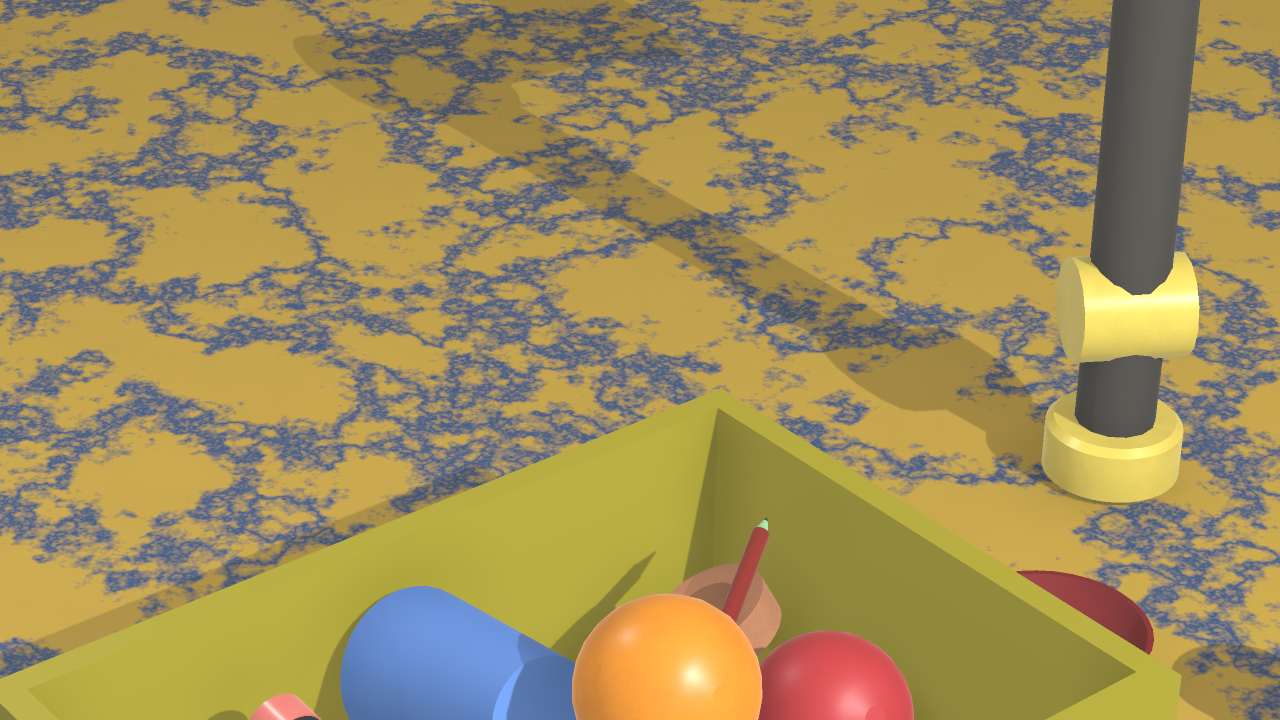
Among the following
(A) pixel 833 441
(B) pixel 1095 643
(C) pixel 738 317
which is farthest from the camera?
(C) pixel 738 317

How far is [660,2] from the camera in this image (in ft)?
7.135

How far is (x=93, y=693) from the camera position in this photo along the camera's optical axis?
126.2cm

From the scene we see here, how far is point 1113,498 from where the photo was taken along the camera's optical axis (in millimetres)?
1588

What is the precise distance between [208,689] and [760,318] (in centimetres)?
55.7

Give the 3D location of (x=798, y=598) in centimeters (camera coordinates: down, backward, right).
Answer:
(11.5, -143.8, 7.6)

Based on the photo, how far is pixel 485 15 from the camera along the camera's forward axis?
2.150 meters

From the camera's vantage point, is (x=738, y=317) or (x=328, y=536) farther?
(x=738, y=317)

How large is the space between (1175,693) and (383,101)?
3.003 feet

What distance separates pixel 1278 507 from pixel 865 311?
29.5 centimetres

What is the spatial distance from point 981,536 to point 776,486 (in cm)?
18.5

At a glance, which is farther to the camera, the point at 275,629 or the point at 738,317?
the point at 738,317

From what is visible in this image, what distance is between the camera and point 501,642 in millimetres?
1288

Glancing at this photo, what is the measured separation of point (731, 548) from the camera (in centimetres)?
147.0

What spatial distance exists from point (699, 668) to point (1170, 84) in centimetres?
44.9

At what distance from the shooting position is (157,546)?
60.94 inches

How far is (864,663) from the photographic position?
1.290 meters

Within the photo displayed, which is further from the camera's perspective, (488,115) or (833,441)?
(488,115)

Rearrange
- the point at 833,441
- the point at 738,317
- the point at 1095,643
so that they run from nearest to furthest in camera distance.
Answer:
the point at 1095,643, the point at 833,441, the point at 738,317

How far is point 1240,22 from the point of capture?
7.078ft

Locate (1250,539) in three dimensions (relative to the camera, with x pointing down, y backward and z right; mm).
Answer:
(94, -1568, 320)

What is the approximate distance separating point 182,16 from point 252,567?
0.715 metres

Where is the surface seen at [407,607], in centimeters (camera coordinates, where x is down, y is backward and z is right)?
(11.0, -133.3, -10.4)
